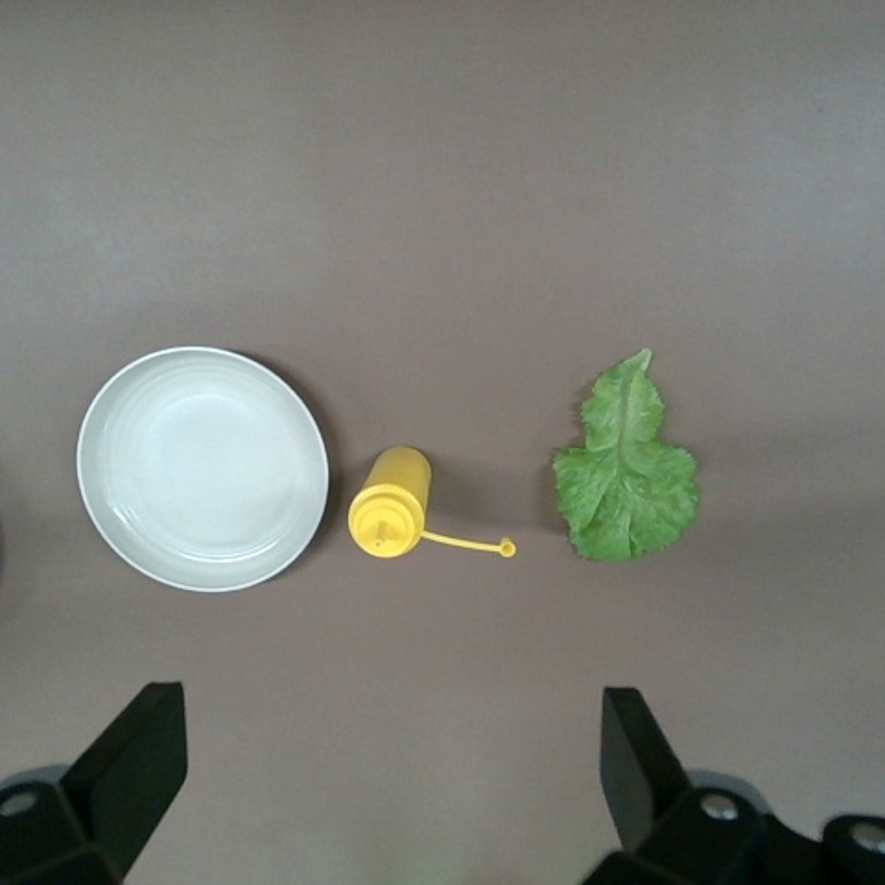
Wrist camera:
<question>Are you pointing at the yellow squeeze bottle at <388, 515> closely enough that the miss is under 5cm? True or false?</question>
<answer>true</answer>
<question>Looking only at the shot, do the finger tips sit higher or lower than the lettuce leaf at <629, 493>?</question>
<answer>lower</answer>
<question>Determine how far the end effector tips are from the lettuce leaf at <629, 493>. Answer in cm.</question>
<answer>43.5cm</answer>
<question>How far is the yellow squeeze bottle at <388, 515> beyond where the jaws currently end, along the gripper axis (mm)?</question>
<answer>268mm</answer>
